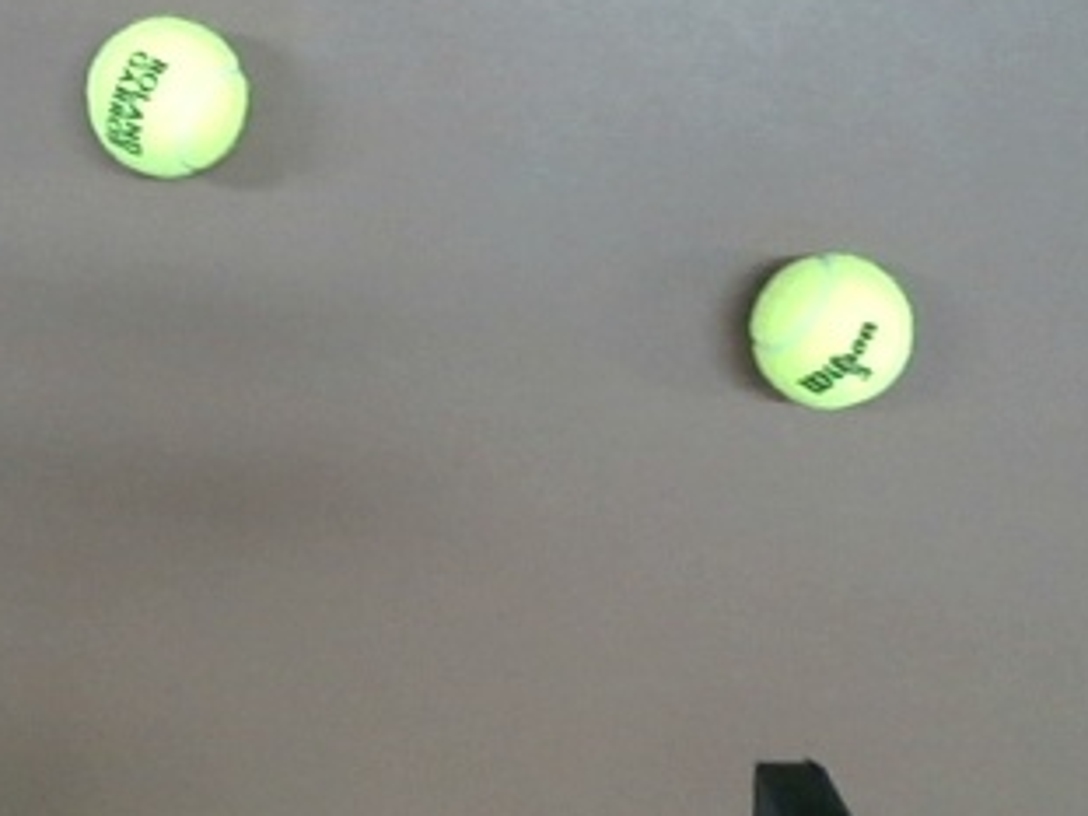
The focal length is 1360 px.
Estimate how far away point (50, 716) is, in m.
0.669
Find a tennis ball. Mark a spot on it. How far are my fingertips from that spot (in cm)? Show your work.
Where the fingertips would meet: at (356, 789), depth ≈ 16.4 cm
Tennis ball: at (169, 96), depth ≈ 56.2 cm
Ahead = object depth - fingertip depth = 56.2 - 16.4 = 39.8 cm
Right of the fingertips ≈ -10.4 cm
Down from the fingertips ≈ -14.3 cm
Straight-line distance = √(ahead² + right² + down²) = √(39.8² + (-10.4)² + (-14.3)²) = 43.6 cm
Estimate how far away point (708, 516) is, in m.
0.653
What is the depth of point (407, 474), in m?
0.650
